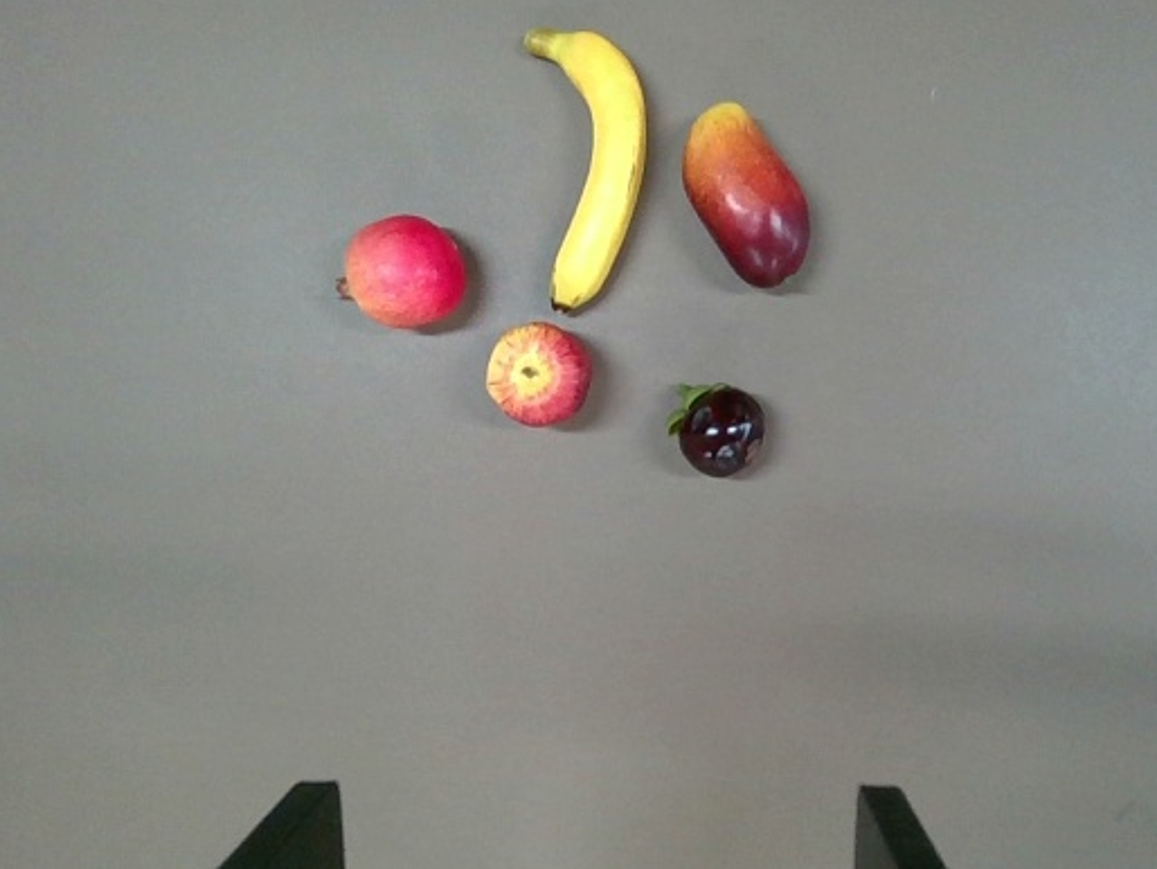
If the picture were flipped upside down, would the dark maroon round fruit at pixel (719,431) be below the yellow banana?
Answer:
No.
If the image is covered over from the top downward, is the dark maroon round fruit at pixel (719,431) hidden before the yellow banana?
Answer:
No.
